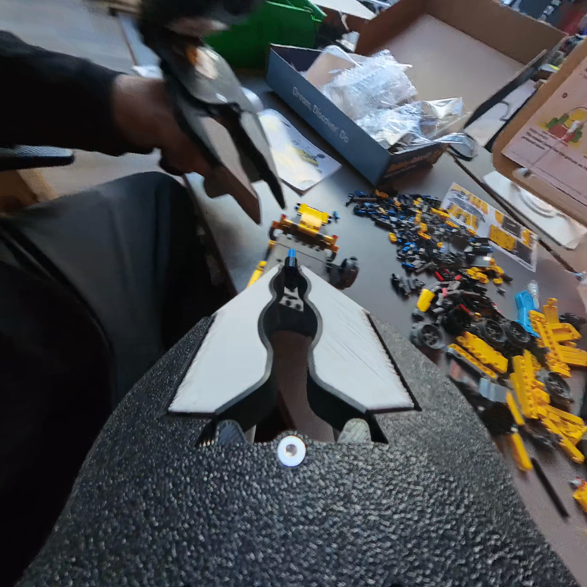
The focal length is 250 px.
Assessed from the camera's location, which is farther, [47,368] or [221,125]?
[221,125]

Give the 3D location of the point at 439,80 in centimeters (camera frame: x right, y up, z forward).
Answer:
(31.4, 45.8, 52.8)

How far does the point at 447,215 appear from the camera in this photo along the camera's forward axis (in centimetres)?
43.1

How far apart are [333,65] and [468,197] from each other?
0.356 metres

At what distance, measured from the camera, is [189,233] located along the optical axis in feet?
1.401

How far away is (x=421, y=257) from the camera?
0.365 m

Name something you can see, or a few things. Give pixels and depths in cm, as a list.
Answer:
- dark blue box (333, 127): 42.1 cm
- sticker sheet (492, 222): 46.9 cm

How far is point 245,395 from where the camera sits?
0.067 meters

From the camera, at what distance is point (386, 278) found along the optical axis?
32.7 cm

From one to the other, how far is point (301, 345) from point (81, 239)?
0.329m

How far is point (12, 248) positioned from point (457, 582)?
1.531 ft

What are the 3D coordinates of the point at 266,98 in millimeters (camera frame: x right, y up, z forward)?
(-52, 381, 483)

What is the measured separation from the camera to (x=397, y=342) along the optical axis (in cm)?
8.5

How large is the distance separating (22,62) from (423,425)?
15.96 inches

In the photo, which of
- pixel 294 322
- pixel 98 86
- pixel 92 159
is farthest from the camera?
pixel 92 159

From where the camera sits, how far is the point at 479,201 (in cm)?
49.8

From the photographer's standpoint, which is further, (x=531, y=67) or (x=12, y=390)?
(x=531, y=67)

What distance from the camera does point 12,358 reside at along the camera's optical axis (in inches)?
6.69
